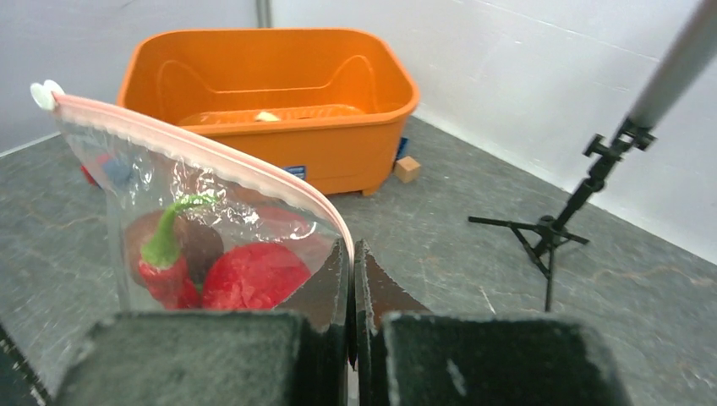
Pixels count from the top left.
distance from the surface at (613, 353) to the surface at (632, 372) is roughly 2.6 cm
From where the picture was taken, the surface at (186, 336) is about 3.3 cm away.
For the surface at (350, 36) versus the surface at (632, 372), closer to the camera is the surface at (632, 372).
Seen from the camera, the surface at (101, 85) lies at a depth of 71.2 cm.
The z-distance from the camera to the surface at (613, 353) is 44.6 cm.
The estimated depth of the surface at (108, 71) from the camera is 70.8 cm.
Straight-line distance, the surface at (186, 336) to the surface at (350, 36): 66.9 cm.
